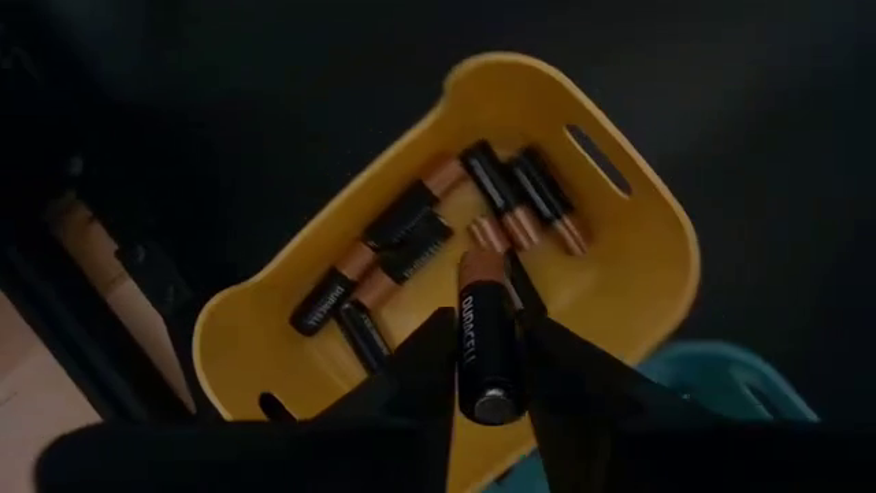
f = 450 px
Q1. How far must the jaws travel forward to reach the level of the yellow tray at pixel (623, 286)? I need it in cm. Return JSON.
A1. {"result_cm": 6.0}

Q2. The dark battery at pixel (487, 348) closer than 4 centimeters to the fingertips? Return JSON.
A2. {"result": true}

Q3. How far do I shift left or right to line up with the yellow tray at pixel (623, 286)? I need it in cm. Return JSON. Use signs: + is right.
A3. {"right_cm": 6.0}

